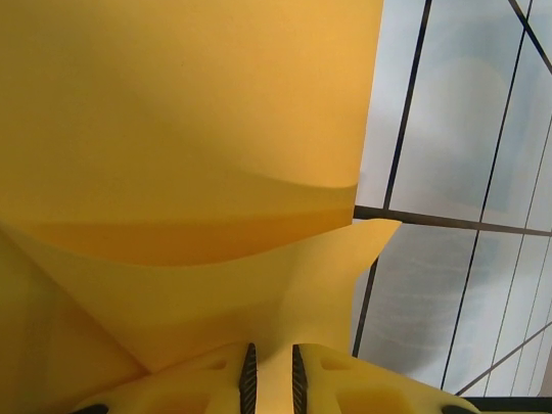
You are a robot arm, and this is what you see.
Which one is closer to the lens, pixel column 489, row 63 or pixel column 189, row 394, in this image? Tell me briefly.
Pixel column 189, row 394 is nearer.
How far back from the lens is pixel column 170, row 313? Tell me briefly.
I'd estimate 75 mm.
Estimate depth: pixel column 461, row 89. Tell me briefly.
Somewhere near 158 mm.
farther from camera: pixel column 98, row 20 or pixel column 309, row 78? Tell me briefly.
pixel column 309, row 78
